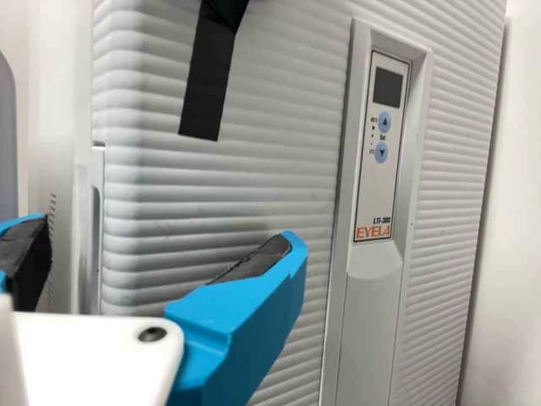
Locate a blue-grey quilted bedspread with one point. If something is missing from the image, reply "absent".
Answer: absent
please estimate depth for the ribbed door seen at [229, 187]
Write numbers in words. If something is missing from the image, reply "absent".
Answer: Fourteen centimetres.
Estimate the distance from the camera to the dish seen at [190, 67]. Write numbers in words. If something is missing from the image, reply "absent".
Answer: absent
